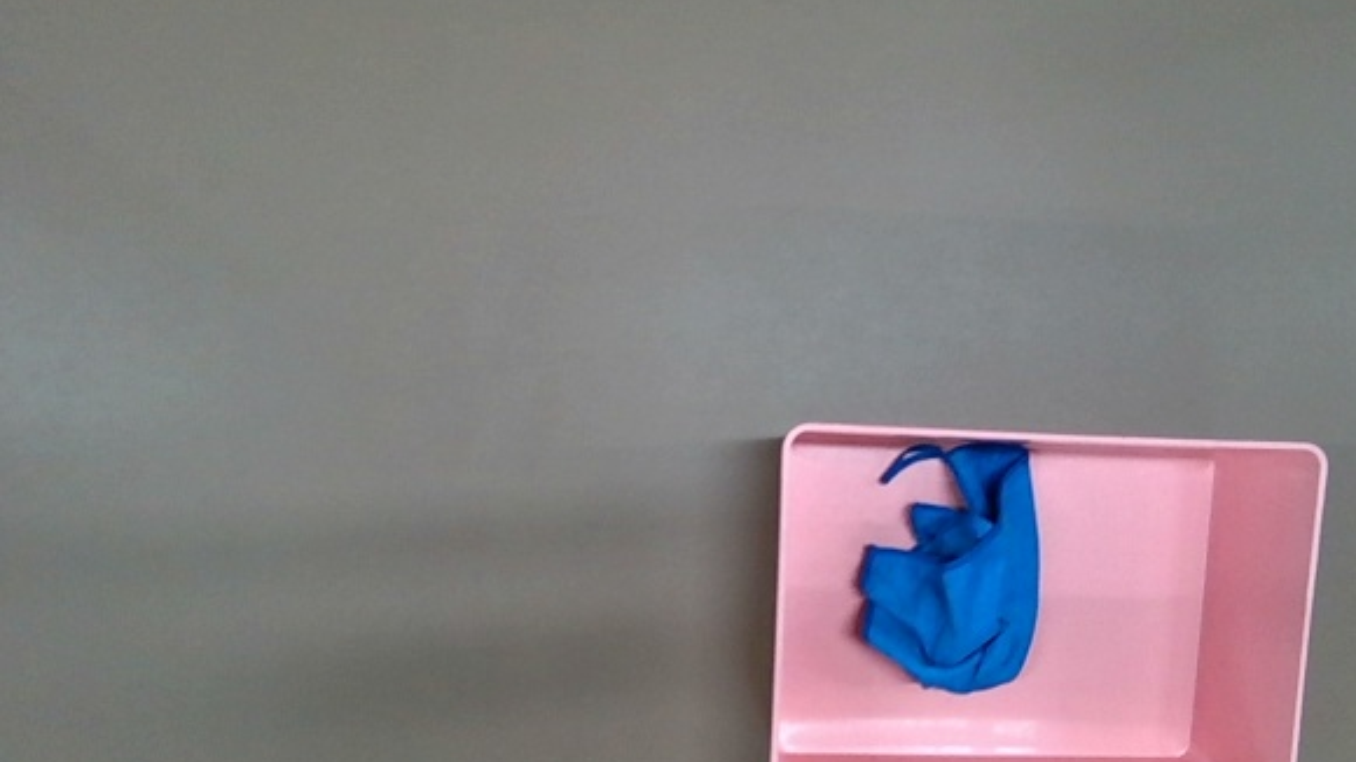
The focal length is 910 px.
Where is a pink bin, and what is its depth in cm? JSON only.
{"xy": [1146, 718], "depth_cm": 64.1}
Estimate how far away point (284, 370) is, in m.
0.585
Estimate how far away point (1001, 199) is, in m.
0.598
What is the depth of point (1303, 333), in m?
0.618
